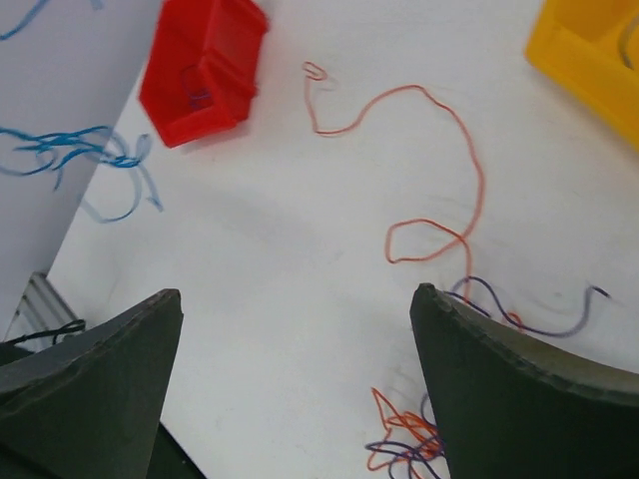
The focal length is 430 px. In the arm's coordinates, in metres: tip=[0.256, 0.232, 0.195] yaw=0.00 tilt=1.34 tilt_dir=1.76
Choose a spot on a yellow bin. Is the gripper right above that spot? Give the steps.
Yellow bin: pixel (630, 52)
Going straight down, the gripper lands at: (465, 353)
Offset right in the image ~ 0.130 m
Offset up in the image ~ 0.172 m
Image right, in the arm's axes = (cos(yaw), sin(yaw)) = (cos(0.00), sin(0.00)) = (1.000, 0.000)
Image up, in the arm's axes = (-sin(yaw), cos(yaw)) = (0.000, 1.000)
Move = offset right * image right + offset up * image up = 0.130 * (1.000, 0.000) + 0.172 * (0.000, 1.000) = (0.130, 0.172) m
New position = tip + move = (0.256, 0.232) + (0.130, 0.172) = (0.386, 0.404) m
Distance to move = sqrt(0.130**2 + 0.172**2) = 0.216 m
Lined up (within 0.02 m)? 0.216 >= 0.02, so no
